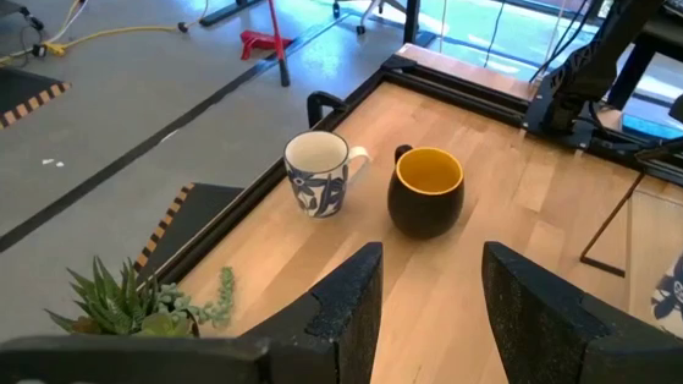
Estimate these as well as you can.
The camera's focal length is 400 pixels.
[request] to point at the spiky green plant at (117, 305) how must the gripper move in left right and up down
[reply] Left 0.276 m and down 0.178 m.
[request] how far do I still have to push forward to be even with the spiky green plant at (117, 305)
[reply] 0.216 m.
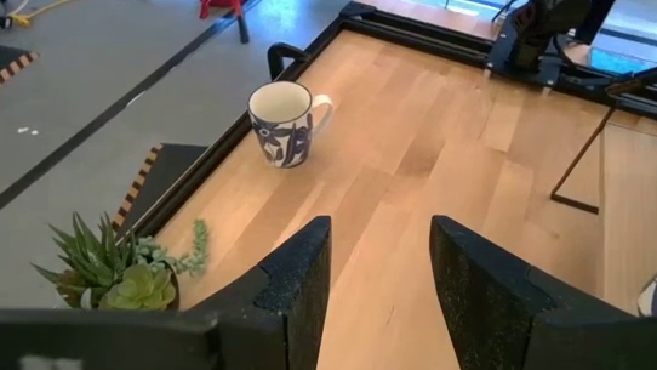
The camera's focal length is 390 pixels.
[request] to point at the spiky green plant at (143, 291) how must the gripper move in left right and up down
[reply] Left 0.212 m and down 0.202 m.
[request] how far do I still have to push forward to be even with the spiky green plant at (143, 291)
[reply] 0.227 m.
